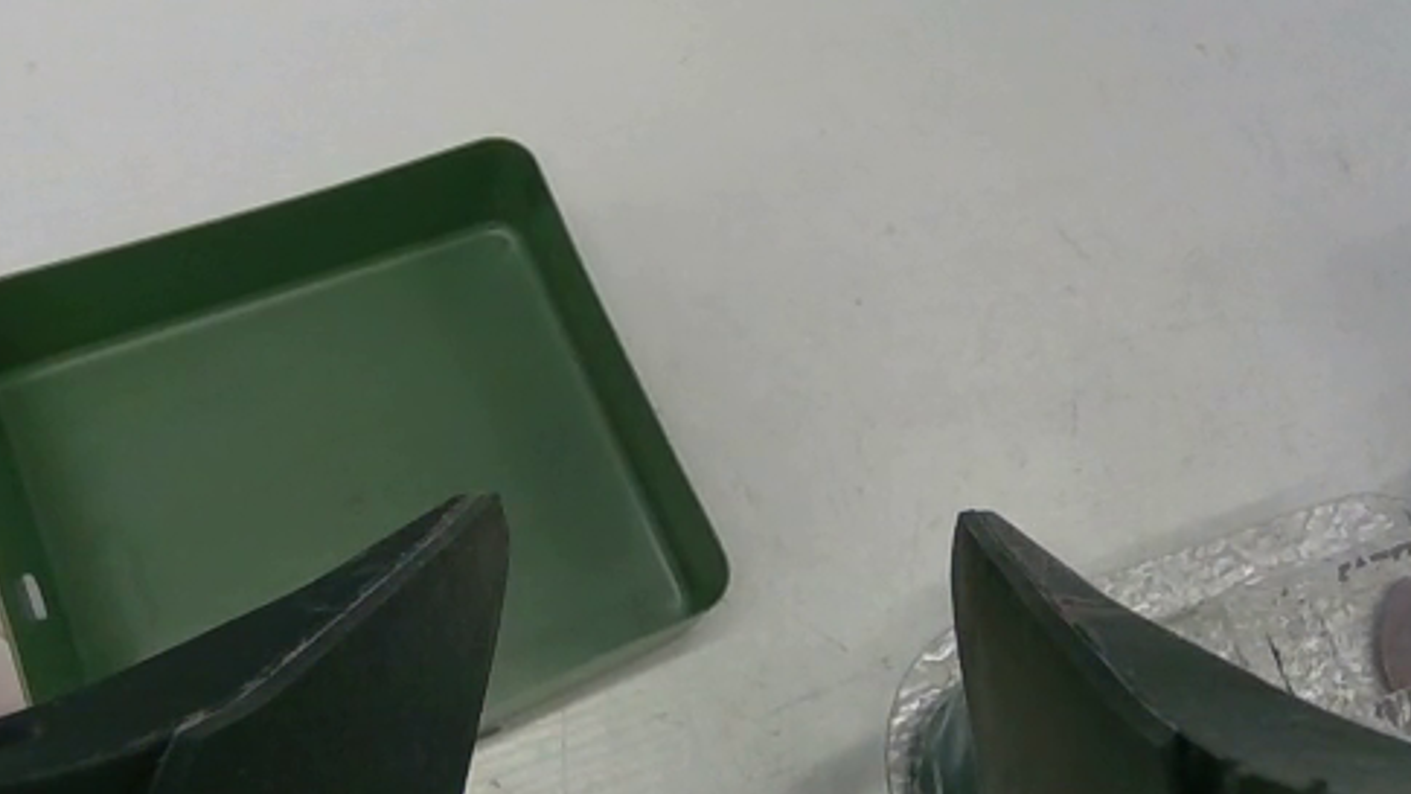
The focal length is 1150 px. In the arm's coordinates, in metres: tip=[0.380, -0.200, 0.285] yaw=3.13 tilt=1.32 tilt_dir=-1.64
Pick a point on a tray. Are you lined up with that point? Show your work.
Tray: at (196, 414)
Spot straight below the gripper: (572, 763)
Offset right in the picture ≈ -0.141 m
Offset up in the picture ≈ 0.110 m
Picture right, in the arm's axes = (cos(yaw), sin(yaw)) = (cos(3.13), sin(3.13)) = (-1.000, 0.012)
Picture up, in the arm's axes = (-sin(yaw), cos(yaw)) = (-0.012, -1.000)
Move = offset right × picture right + offset up × picture up = -0.141 × (-1.000, 0.012) + 0.110 × (-0.012, -1.000) = (0.140, -0.112) m
Target = tip + move = (0.380, -0.200) + (0.140, -0.112) = (0.520, -0.312) m
Length of the move = √(0.140² + (-0.112)²) = 0.179 m
Lined up (within 0.02 m)? 0.179 ≥ 0.02, so no
